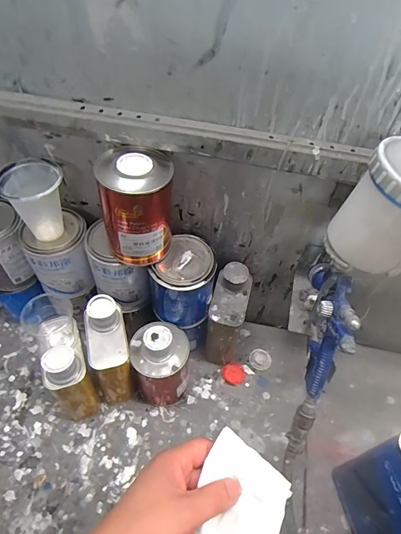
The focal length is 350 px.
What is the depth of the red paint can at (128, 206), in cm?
50.6
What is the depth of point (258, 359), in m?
0.728
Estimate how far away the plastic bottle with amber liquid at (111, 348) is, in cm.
61.9
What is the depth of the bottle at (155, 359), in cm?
63.1
